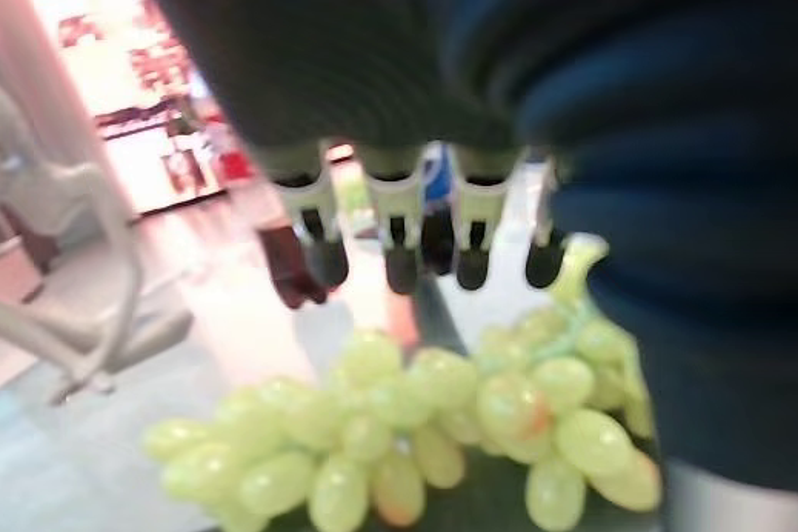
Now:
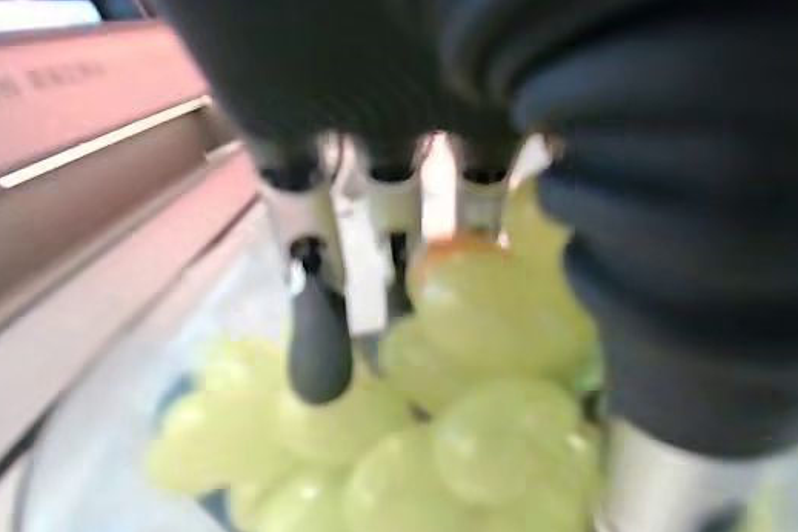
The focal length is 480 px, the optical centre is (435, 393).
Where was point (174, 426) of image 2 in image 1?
moved
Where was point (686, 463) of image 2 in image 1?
on the gripper
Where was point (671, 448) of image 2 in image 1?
on the gripper
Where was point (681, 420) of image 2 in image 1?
on the gripper
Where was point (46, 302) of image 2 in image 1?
out of view
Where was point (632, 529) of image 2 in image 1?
on the gripper
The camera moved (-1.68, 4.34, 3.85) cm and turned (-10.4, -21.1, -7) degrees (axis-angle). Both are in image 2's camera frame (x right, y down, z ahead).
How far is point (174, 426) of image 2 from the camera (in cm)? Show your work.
Same point in image 1: it moved, so can't triangulate
Depth by eye ≈ 14.2 cm
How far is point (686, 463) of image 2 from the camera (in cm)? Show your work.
Same point in image 1: it moves with the camera, so can't triangulate
Depth by eye ≈ 6.6 cm
